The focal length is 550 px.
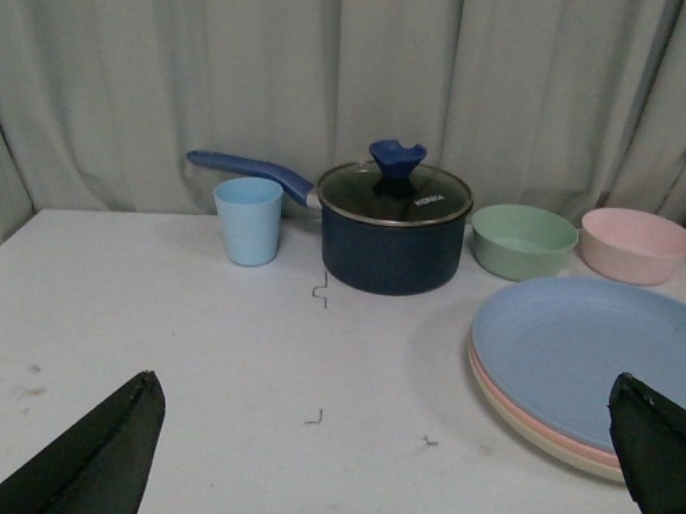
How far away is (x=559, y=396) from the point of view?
1.495 ft

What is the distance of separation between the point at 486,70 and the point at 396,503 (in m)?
0.454

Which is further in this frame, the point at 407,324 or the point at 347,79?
the point at 347,79

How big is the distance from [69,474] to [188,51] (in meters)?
0.609

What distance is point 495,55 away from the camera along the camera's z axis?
596 millimetres

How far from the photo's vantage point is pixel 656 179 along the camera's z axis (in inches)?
27.05

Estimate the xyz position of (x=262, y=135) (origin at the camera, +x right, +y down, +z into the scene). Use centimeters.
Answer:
(-9.7, -14.5, 65.5)

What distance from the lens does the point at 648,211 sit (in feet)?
2.362

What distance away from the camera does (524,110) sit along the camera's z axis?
0.630 metres

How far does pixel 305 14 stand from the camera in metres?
0.578

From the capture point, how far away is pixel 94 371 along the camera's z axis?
0.474 m

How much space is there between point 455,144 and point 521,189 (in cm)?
10.9

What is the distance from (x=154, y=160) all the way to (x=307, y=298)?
273 mm

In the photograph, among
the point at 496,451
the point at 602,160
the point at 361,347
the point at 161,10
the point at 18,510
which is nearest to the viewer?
the point at 18,510

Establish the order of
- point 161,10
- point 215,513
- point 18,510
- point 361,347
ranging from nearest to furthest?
point 18,510 → point 215,513 → point 361,347 → point 161,10

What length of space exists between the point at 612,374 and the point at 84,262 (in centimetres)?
56.3

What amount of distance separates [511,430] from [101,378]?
1.130 feet

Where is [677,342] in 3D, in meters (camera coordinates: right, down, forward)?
(0.302, 0.077, 0.503)

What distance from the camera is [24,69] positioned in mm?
604

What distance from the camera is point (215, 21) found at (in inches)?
22.69

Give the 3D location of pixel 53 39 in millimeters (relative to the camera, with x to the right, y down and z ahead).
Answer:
(-322, -242, 598)

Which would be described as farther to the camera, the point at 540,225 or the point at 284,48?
the point at 540,225

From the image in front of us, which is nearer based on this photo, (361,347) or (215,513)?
(215,513)
